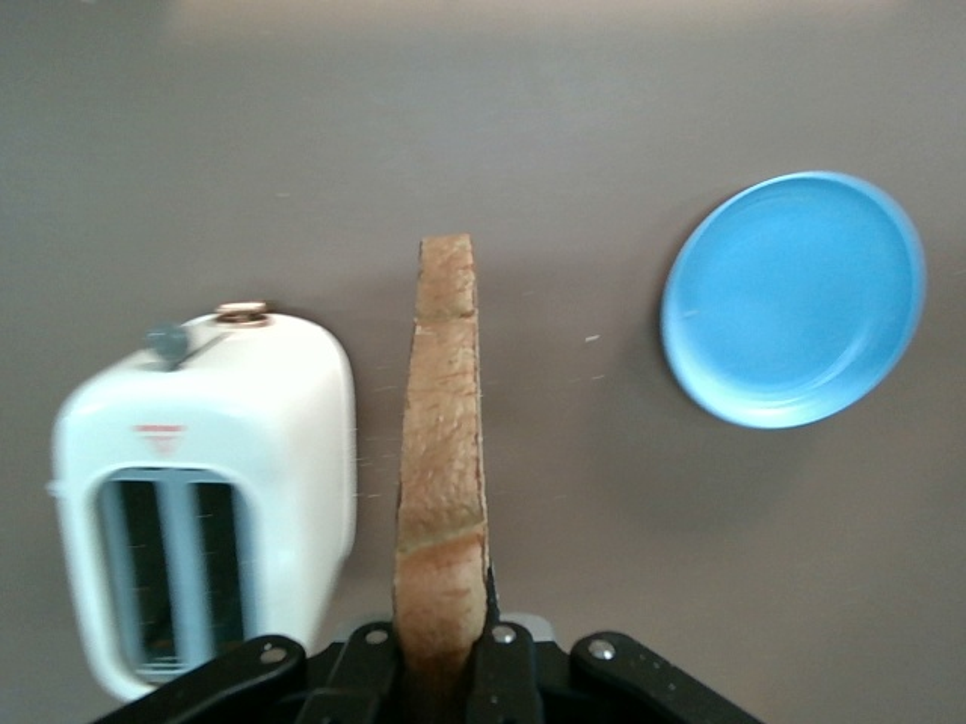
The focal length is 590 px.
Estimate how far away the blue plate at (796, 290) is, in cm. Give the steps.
Actual size ≈ 20.1 cm
Edge pixels: (670, 361), (917, 238)
Size in pixels = √((917 − 670)² + (361 − 238)²) = 276 px
Depth = focal length × actual size / size in pixels = 590 × 20.1 / 276 = 43.0 cm
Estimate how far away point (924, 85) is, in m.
0.426
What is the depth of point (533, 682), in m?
0.097
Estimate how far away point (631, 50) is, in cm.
41.0
